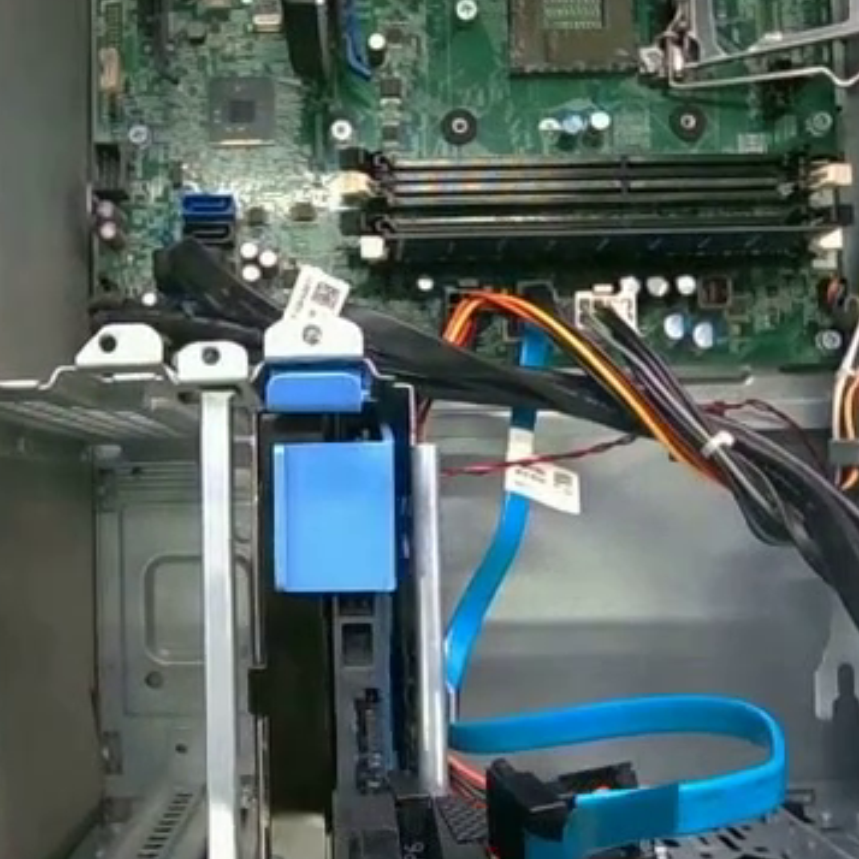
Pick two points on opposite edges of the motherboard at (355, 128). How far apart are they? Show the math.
Physical span: about 24.4 cm
Opposite edges: (95, 128), (838, 128)
Apparent span = 838 - 95 = 743 px
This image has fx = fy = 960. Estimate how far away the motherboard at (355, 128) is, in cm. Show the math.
Distance = focal length * physical span / apparent span = 960 * 24.4 / 743 = 31.5 cm
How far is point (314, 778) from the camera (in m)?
0.171
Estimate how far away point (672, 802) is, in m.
0.158
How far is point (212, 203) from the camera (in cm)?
30.5
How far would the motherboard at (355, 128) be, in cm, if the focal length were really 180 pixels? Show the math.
Distance = focal length * physical span / apparent span = 180 * 24.4 / 743 = 5.9 cm
